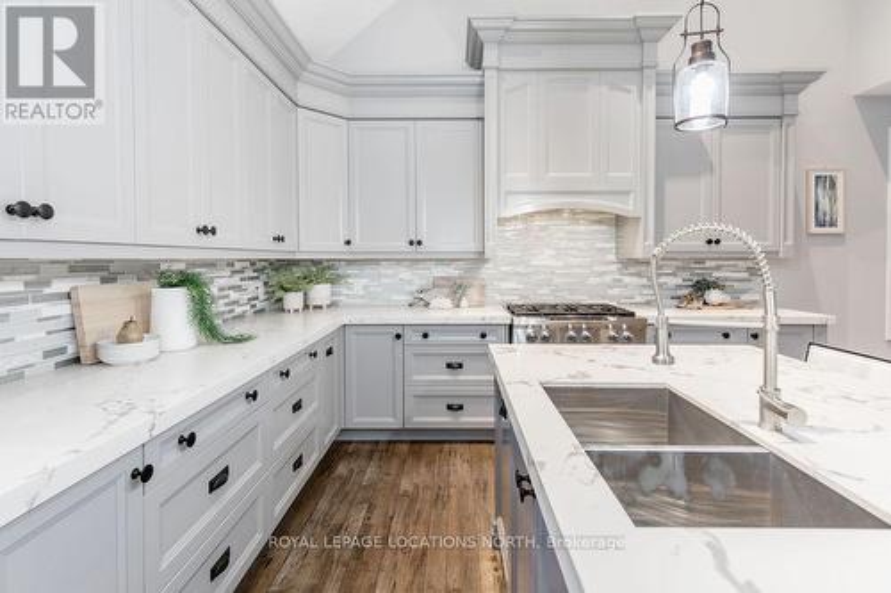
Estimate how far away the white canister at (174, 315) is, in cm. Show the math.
Opposite edges: (174, 287), (174, 351)
Physical size ≈ 25.6 cm
Size in pixels = 351 − 287 = 64 px
Focal length ≈ 480 px
Distance = focal length × physical size ÷ size in pixels = 480 × 25.6 ÷ 64 = 192.0 cm
